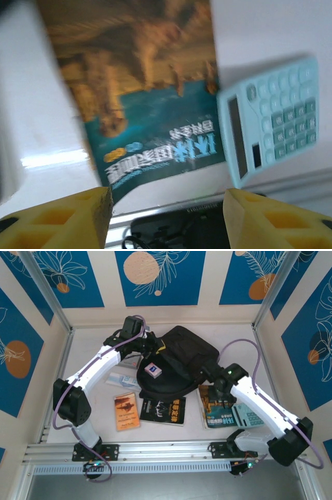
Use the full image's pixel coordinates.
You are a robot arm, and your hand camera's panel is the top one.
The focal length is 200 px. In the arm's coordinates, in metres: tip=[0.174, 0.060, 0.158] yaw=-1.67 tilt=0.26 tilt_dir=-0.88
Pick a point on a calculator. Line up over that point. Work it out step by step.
Calculator: at (272, 119)
Where the gripper would land: (145, 122)
Offset right in the picture ≈ 0.148 m
Offset up in the picture ≈ -0.002 m
Picture right, in the arm's axes = (cos(yaw), sin(yaw)) = (cos(-1.67), sin(-1.67)) = (-0.099, -0.995)
Picture up, in the arm's axes = (-sin(yaw), cos(yaw)) = (0.995, -0.099)
Move = offset right · picture right + offset up · picture up = 0.148 · (-0.099, -0.995) + (-0.002) · (0.995, -0.099) = (-0.017, -0.147) m
Target = tip + move = (0.174, 0.060) + (-0.017, -0.147) = (0.157, -0.087) m
Length of the move = √((-0.017)² + (-0.147)²) = 0.148 m
Lined up already (within 0.02 m)? 0.148 ≥ 0.02, so no
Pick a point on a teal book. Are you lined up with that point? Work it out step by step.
Teal book: at (155, 129)
Where the gripper would land: (145, 122)
Offset right in the picture ≈ 0.011 m
Offset up in the picture ≈ -0.010 m
Picture right, in the arm's axes = (cos(yaw), sin(yaw)) = (cos(-1.67), sin(-1.67)) = (-0.099, -0.995)
Picture up, in the arm's axes = (-sin(yaw), cos(yaw)) = (0.995, -0.099)
Move = offset right · picture right + offset up · picture up = 0.011 · (-0.099, -0.995) + (-0.010) · (0.995, -0.099) = (-0.011, -0.010) m
Target = tip + move = (0.174, 0.060) + (-0.011, -0.010) = (0.163, 0.050) m
Length of the move = √((-0.011)² + (-0.010)²) = 0.015 m
Lined up (within 0.02 m)? 0.015 < 0.02, so yes
